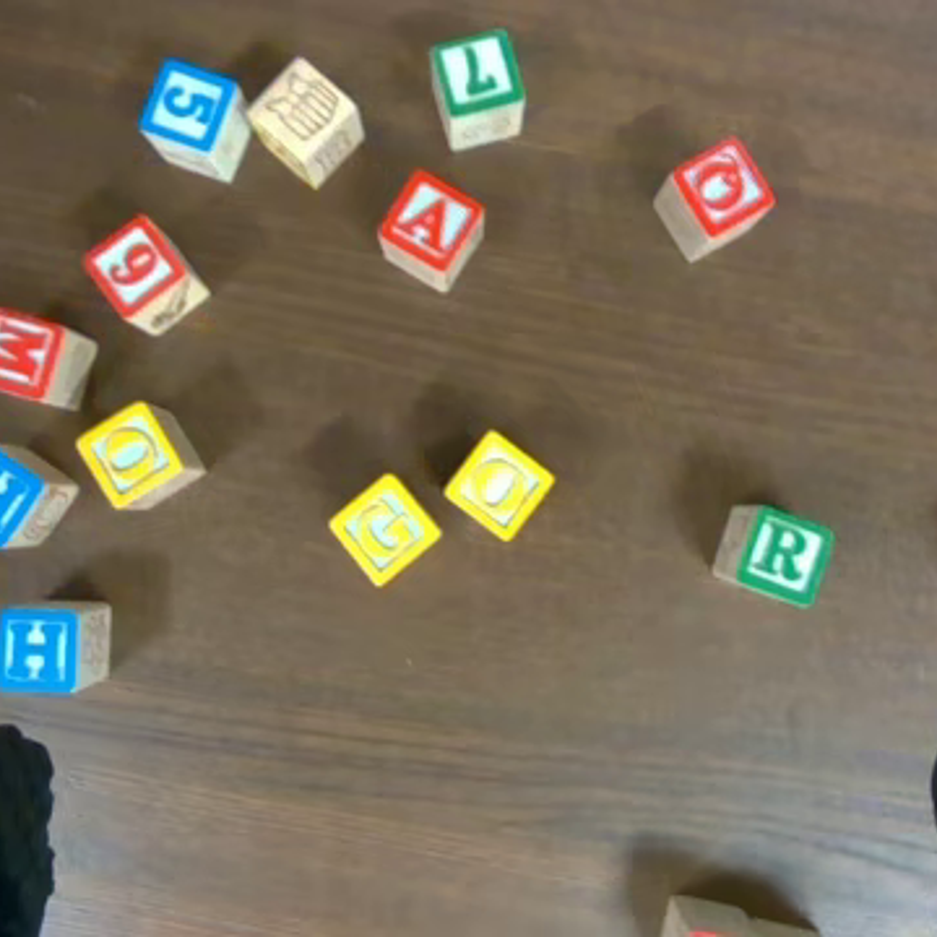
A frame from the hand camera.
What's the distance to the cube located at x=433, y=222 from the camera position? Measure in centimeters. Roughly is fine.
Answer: 32 centimeters
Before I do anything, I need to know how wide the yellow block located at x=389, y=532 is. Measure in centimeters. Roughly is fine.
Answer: 3 centimeters
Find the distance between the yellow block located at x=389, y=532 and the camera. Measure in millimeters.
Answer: 312 millimeters
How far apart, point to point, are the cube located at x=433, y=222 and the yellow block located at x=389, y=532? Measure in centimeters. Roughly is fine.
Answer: 12 centimeters
